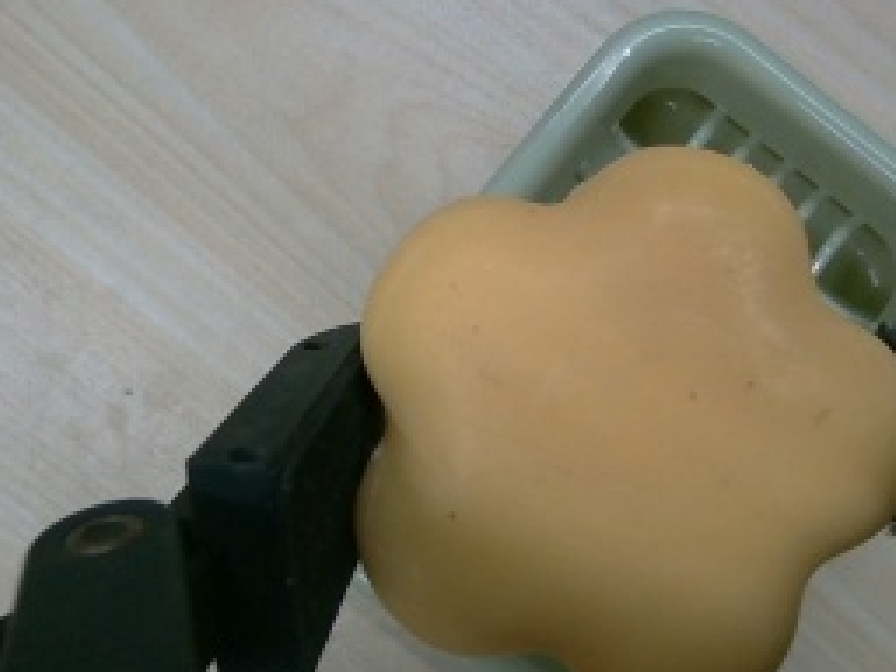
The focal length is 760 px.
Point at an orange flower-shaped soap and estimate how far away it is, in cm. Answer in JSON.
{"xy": [649, 446], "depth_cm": 7.4}
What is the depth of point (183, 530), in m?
0.067
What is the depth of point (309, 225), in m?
0.163
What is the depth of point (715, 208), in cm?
7.7
